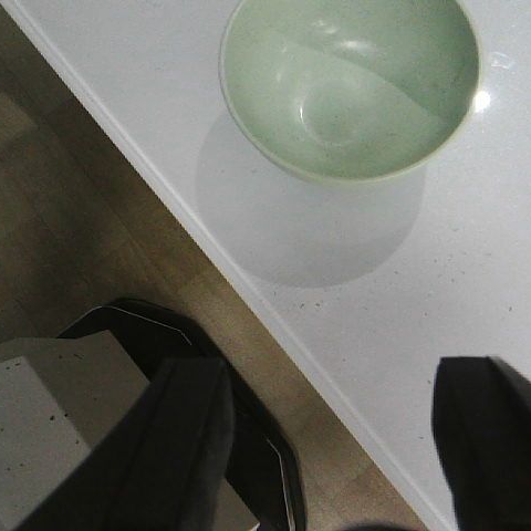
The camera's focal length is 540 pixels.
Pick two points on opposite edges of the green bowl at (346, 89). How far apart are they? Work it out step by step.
True size ≈ 12.2 cm
Edges: (224, 90), (474, 90)
Apparent size = 474 - 224 = 250 px
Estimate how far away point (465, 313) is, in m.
0.308
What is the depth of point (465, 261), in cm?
31.5
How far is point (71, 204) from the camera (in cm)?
123.2
